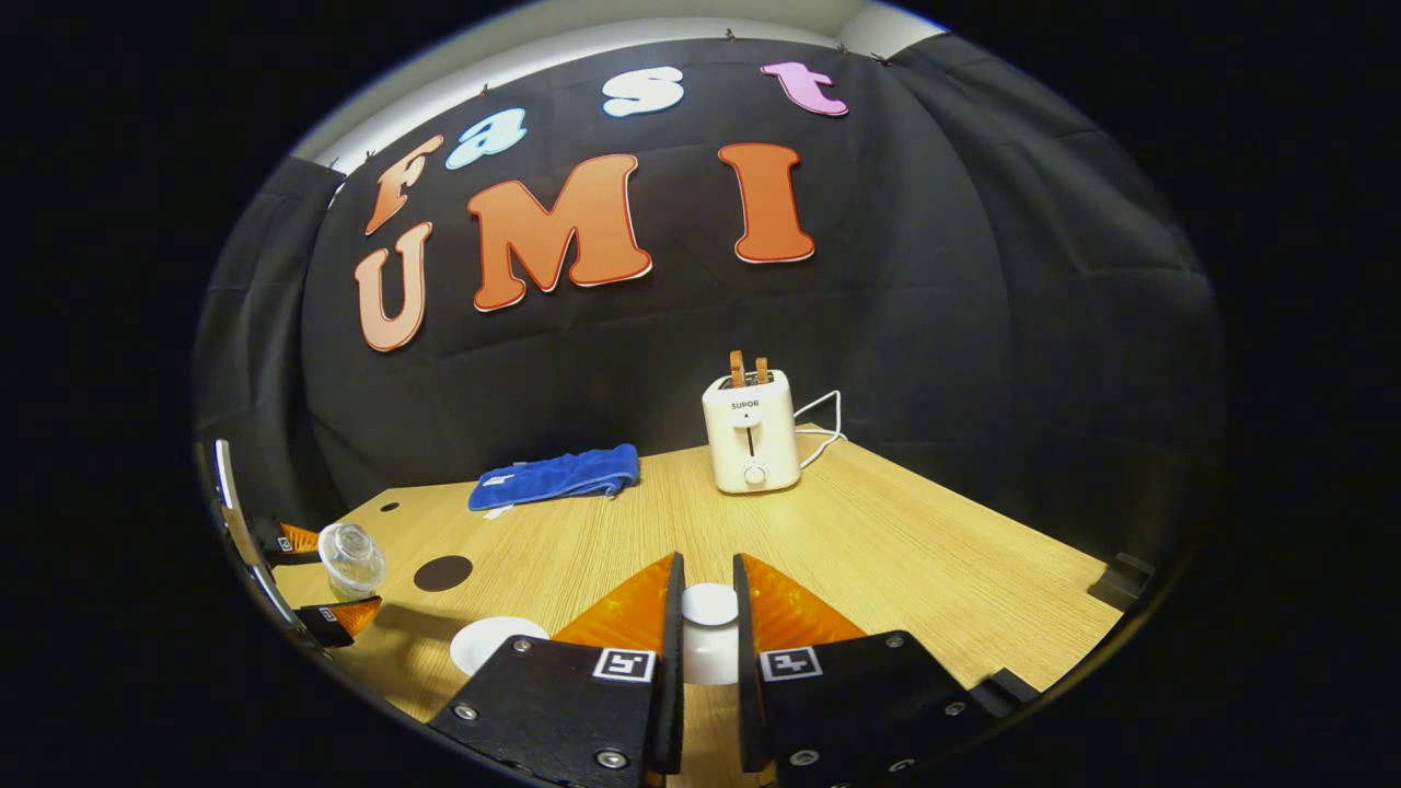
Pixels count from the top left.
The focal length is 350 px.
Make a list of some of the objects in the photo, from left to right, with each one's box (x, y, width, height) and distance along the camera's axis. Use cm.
orange letter: [467, 154, 184, 158], 54.4 cm
blue towel: [468, 443, 171, 68], 54.1 cm
white toaster: [702, 367, 98, 127], 42.5 cm
orange letter: [719, 143, 96, 120], 57.9 cm

